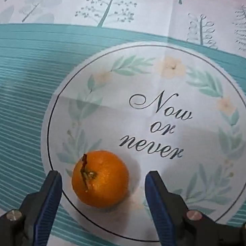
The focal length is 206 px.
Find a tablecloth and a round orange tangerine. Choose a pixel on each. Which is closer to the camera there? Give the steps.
Tablecloth: at (220, 159), depth ~ 15.0 cm
Round orange tangerine: at (100, 178), depth ~ 12.5 cm
Comparison: 12.5 < 15.0
Closer: round orange tangerine
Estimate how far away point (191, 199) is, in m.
0.140
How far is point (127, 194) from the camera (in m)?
0.149
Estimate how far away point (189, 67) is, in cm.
19.5
